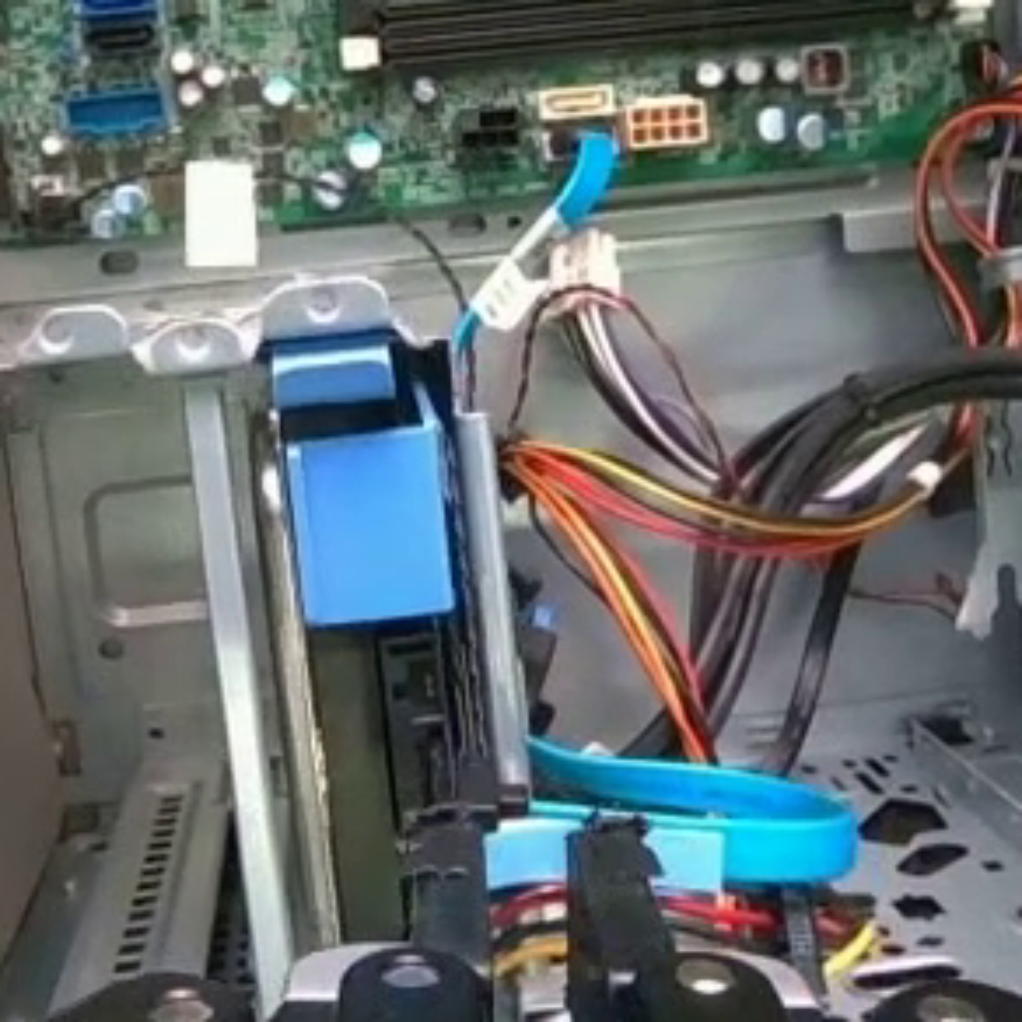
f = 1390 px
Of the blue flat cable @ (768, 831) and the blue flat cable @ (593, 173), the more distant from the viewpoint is the blue flat cable @ (593, 173).
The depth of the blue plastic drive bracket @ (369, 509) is 8 in.
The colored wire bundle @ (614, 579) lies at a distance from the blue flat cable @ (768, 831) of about 4 in.
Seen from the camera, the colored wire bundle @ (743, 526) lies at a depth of 11 in.
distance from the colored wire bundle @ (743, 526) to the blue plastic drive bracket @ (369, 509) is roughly 5 in
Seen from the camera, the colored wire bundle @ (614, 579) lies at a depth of 11 in.
